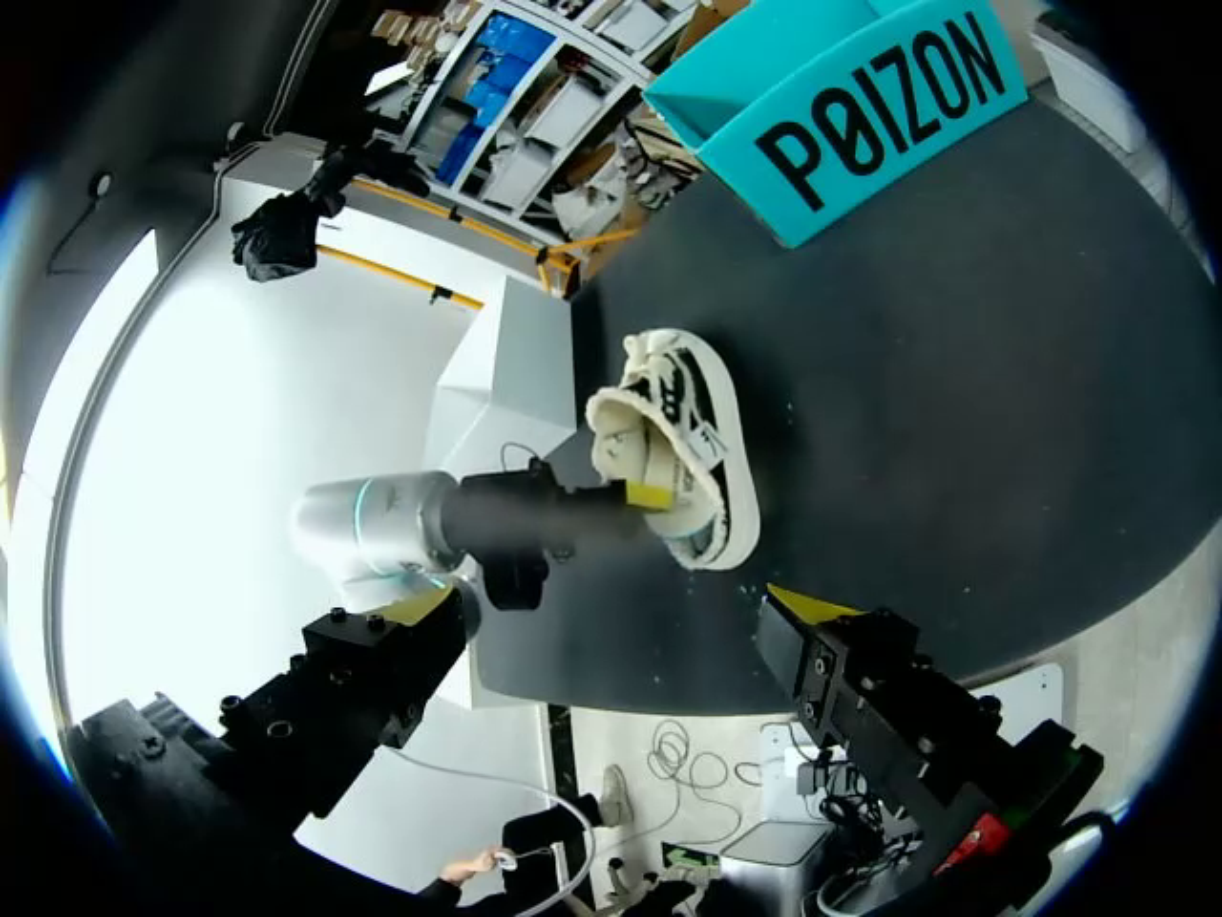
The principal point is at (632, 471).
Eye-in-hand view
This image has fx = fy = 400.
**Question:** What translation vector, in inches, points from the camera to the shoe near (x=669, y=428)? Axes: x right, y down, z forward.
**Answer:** (1.7, -0.8, 12.3)

